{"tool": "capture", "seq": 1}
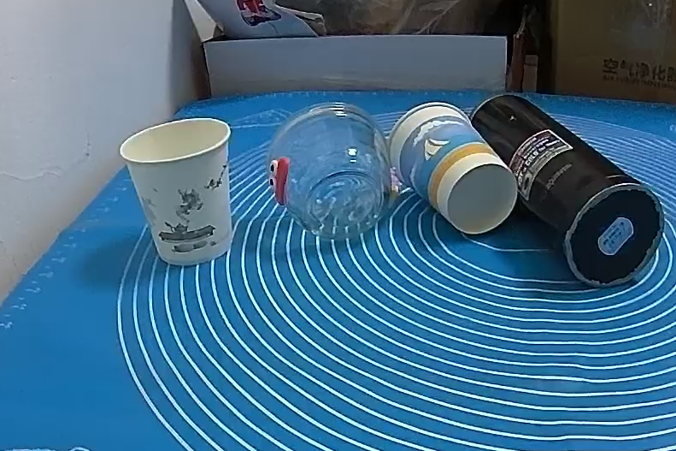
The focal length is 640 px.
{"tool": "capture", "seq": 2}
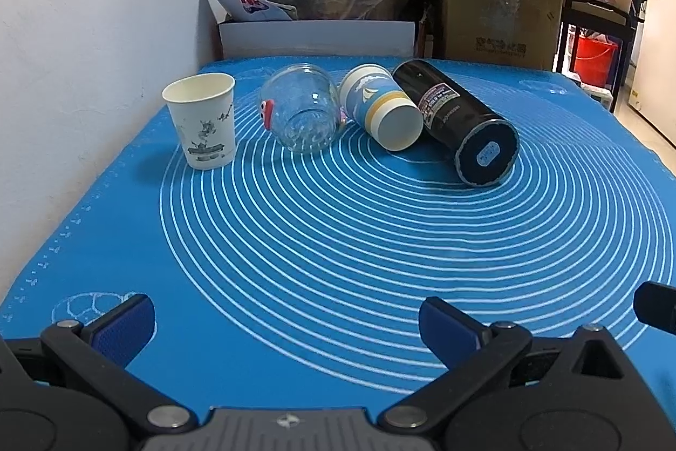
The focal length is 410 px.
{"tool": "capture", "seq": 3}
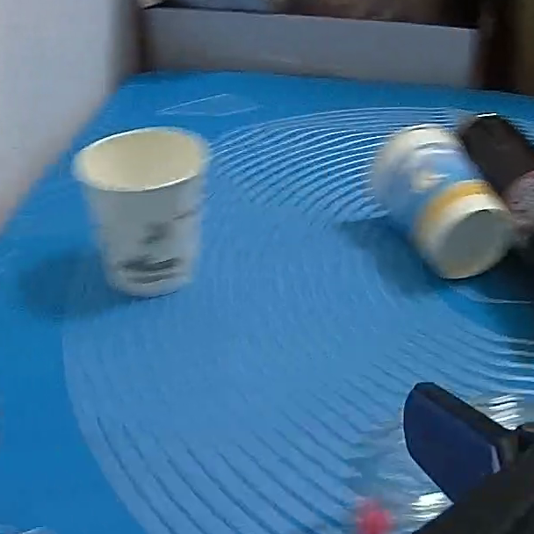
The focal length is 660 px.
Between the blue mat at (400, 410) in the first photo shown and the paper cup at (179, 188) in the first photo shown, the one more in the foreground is the blue mat.
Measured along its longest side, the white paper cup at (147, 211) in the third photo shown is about 3.8 inches.
